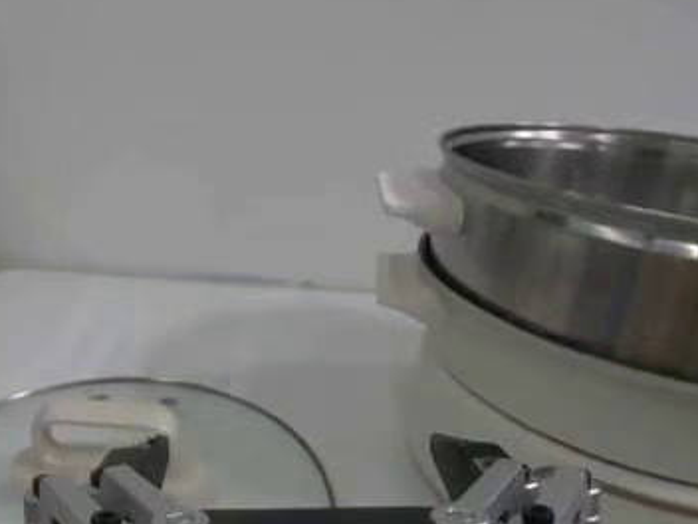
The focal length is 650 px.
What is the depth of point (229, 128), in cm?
68.9
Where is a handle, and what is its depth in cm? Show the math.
Pixel: (417, 199)
Endpoints: (381, 202), (461, 202)
Apparent size = 461 - 381 = 80 px
Physical size ≈ 4.4 cm
Depth = focal length * physical size / apparent size = 650 * 4.4 / 80 = 35.8 cm
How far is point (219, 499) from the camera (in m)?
0.42
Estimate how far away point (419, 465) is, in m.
0.46
